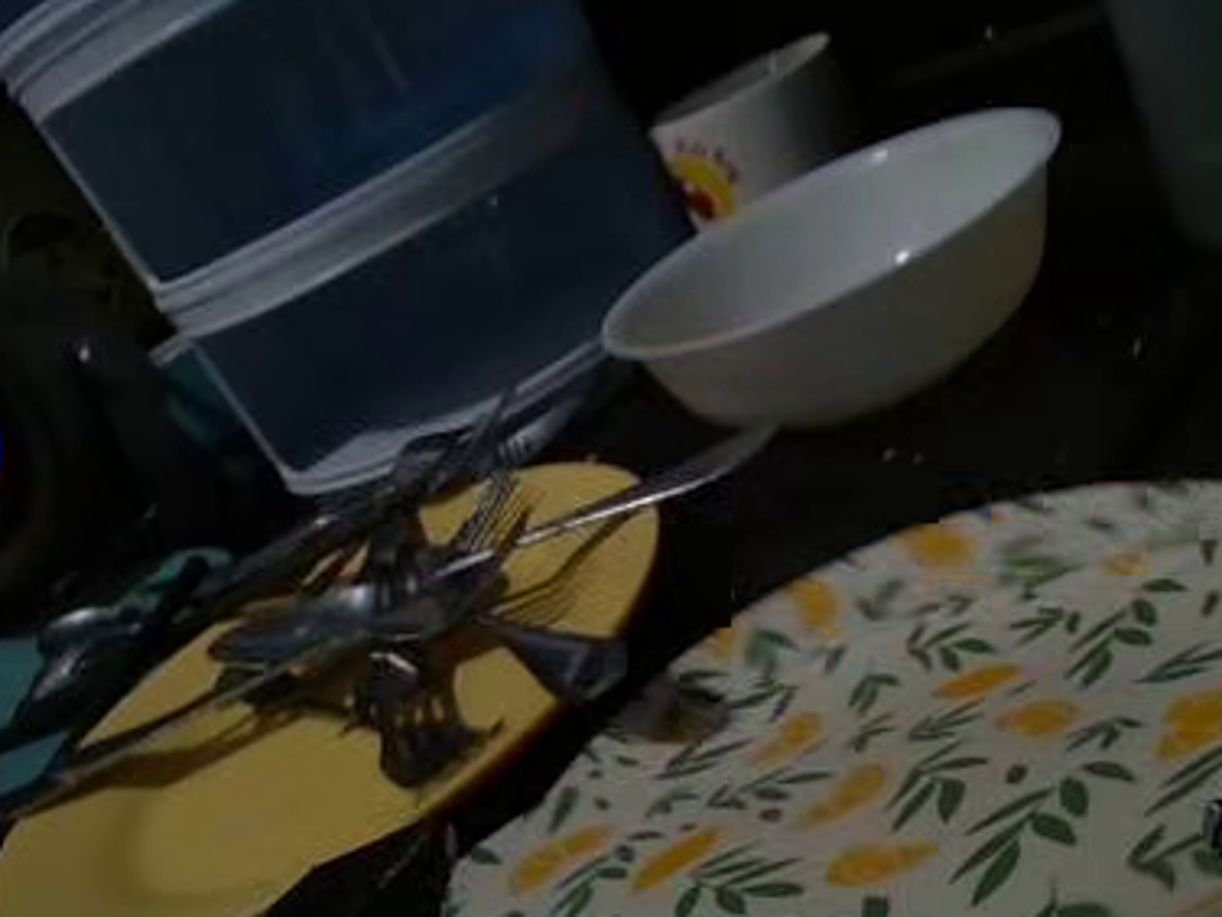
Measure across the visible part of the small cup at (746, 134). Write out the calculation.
Real size: about 7.3 cm
Endpoints: (673, 171), (836, 90)
Apparent size = sqrt((836 - 673)^2 + (171 - 90)^2) = 182 px
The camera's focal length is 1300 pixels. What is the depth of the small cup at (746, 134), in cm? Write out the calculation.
Distance = focal length * real size / apparent size = 1300 * 7.3 / 182 = 52.1 cm
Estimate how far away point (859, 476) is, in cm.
36.6
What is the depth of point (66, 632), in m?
0.55
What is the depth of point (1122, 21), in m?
0.38
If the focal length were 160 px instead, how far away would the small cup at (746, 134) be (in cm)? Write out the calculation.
Distance = focal length * real size / apparent size = 160 * 7.3 / 182 = 6.4 cm
